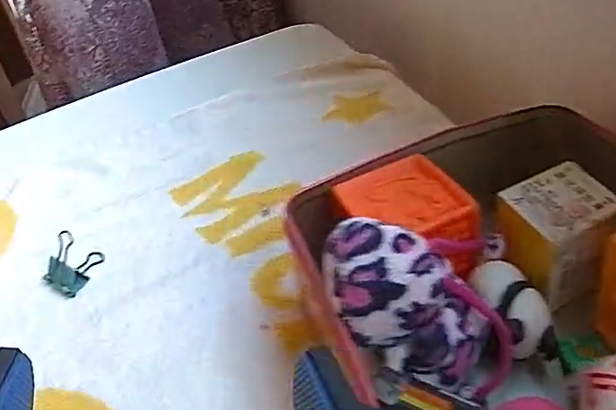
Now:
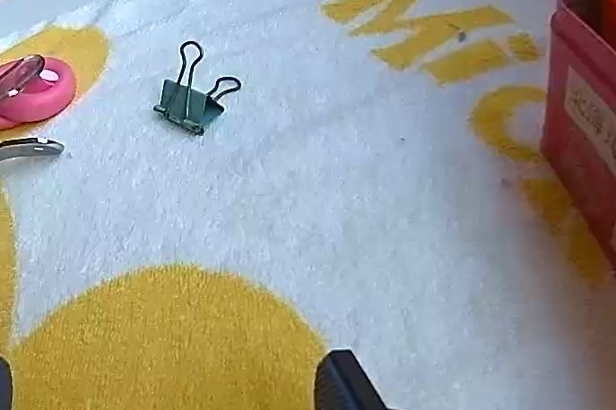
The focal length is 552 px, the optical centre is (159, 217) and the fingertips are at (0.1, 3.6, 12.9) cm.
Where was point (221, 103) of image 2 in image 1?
[88, 274]
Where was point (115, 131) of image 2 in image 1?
[16, 292]
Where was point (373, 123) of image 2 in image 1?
[185, 287]
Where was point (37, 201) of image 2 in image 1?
out of view
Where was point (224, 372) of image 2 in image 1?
out of view
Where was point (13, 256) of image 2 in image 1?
out of view
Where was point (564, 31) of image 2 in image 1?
[289, 228]
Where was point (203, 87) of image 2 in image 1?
[76, 262]
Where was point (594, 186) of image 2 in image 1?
[315, 326]
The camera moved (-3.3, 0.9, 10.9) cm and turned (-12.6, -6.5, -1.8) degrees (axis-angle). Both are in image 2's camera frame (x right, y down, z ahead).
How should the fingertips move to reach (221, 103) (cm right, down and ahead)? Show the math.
In image 1: (88, 274)
Lens distortion: small
Without the rotation = (88, 274) rotated by (12.6, 6.5, 1.8) degrees = (151, 151)
Disparity in x = 151 - 221 = -70 px
Pixels from centre = 151 - 159 = -8 px
Depth = (focal length * move right - pixels from centre * move ahead) / disparity = (552 * (-3.3) - (-8) * 10.9) / (-70) = (-1821.6 - (-87.2)) / (-70) = -1734.4 / (-70) = 24.8 cm
Right of the camera = (x - centre x) * depth / focal length = (221 - 159) * 24.8 / 552 = 2.8 cm
Down from the camera = (y - centre y) * depth / focal length = (103 - 217) * 24.8 / 552 = -5.1 cm
From the fingertips = (right, down, depth) - fingertips = (2.8, -5.1, 24.8) - (0.1, 3.6, 12.9) = (2.7, -8.7, 11.9) cm
If I closed now, would that point be between the fingertips? no
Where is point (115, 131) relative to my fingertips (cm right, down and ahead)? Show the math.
In image 1: (16, 292)
Lens distortion: too large to triangulate
Depth by eye ~ 26.9 cm
Right of the camera = (x - centre x) * depth / focal length = (115 - 159) * 26.9 / 552 = -2.1 cm
Down from the camera = (y - centre y) * depth / focal length = (131 - 217) * 26.9 / 552 = -4.2 cm
From the fingertips = (right, down, depth) - fingertips = (-2.1, -4.2, 26.9) - (0.1, 3.6, 12.9) = (-2.2, -7.8, 14.0) cm
If I closed now, would that point be between the fingertips? no
